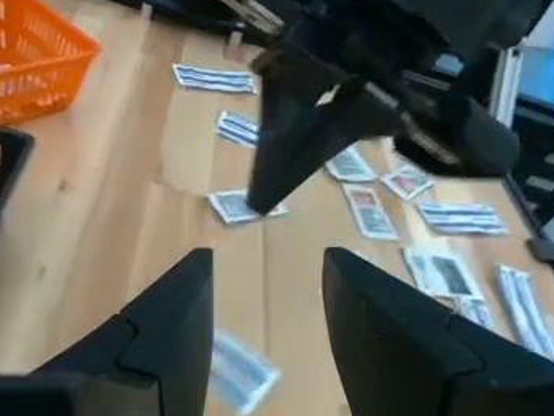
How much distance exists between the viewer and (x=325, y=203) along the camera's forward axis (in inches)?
17.39

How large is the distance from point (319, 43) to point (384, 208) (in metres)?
0.259

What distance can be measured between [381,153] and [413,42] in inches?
12.63

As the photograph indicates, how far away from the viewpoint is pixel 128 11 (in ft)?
1.875

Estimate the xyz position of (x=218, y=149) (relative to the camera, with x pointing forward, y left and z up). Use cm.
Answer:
(44.3, 5.1, 5.1)

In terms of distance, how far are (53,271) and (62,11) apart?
1.138 ft

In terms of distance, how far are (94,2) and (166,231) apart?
0.352m

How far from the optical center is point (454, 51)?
201 mm

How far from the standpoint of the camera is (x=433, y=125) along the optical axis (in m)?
0.255

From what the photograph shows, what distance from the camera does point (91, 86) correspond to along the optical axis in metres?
0.443

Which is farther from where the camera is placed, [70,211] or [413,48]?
[70,211]

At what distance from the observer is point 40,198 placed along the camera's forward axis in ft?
1.082

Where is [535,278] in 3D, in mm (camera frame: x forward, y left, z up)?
(473, -222, -60)

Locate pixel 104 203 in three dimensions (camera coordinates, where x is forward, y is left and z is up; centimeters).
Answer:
(34.9, 12.1, 0.3)

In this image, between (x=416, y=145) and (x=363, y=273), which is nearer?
(x=363, y=273)

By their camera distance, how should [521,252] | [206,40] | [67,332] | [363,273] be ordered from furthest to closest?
[206,40] → [521,252] → [67,332] → [363,273]

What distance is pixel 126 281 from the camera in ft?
1.019

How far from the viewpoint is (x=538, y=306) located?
1.451 ft

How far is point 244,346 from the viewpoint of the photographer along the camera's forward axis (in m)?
0.307

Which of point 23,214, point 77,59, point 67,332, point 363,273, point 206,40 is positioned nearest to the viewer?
point 363,273

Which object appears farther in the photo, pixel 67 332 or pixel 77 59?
pixel 77 59

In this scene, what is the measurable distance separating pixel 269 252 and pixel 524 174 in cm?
52.1

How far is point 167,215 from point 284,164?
0.145 m
